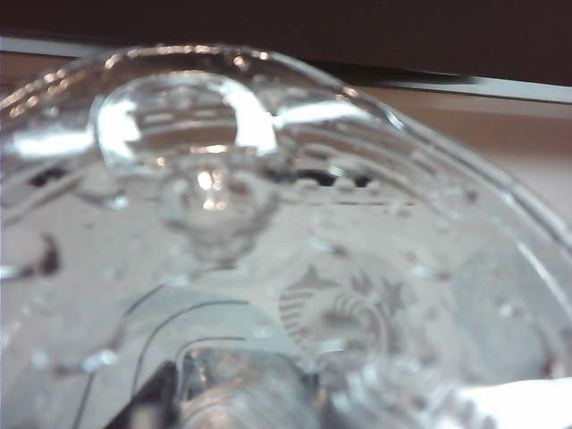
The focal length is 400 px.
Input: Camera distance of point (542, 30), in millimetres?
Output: Around 357 millimetres
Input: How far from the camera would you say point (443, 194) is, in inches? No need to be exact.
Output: Around 10 inches
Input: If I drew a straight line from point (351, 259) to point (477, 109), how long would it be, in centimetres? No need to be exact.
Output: Around 25 centimetres
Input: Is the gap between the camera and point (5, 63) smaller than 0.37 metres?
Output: Yes
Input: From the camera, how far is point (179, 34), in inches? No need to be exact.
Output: Around 12 inches
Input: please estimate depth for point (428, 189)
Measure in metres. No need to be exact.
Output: Around 0.26 metres
